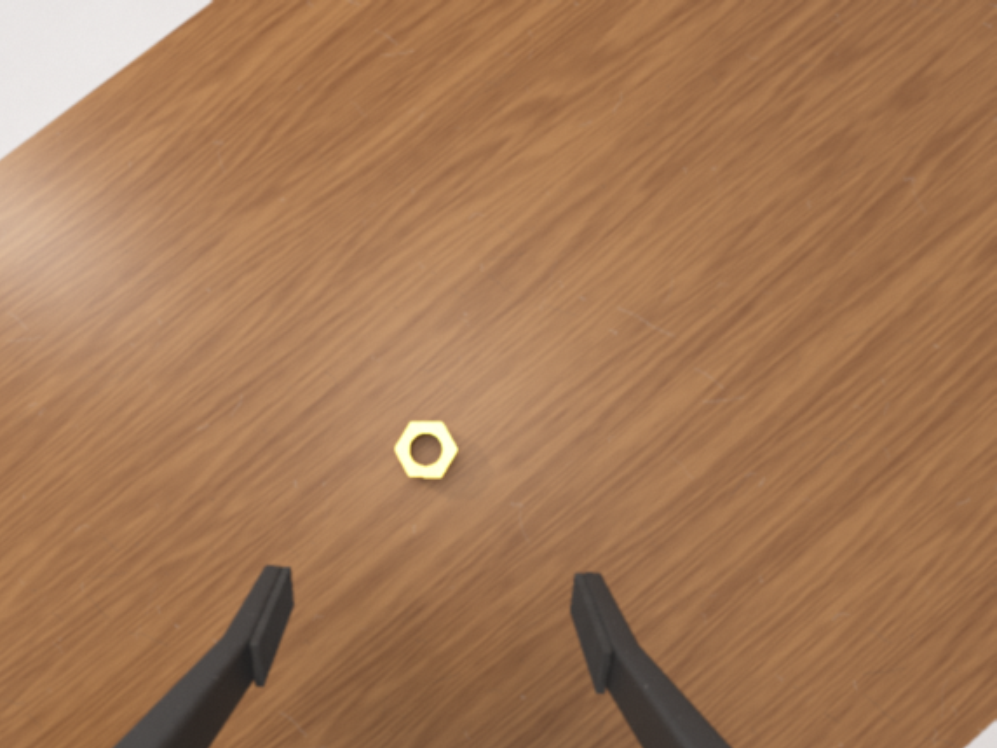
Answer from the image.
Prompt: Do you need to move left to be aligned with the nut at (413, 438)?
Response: yes

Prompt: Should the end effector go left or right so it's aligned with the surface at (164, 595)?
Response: left

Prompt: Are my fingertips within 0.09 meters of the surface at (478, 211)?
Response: no

